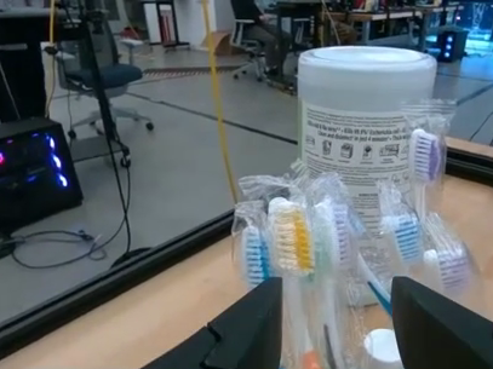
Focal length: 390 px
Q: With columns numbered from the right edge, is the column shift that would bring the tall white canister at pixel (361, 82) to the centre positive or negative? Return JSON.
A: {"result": "positive"}
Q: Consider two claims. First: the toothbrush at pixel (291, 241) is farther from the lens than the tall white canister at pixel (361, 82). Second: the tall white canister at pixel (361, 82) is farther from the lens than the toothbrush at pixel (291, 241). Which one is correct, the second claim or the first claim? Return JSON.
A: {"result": "the second claim"}
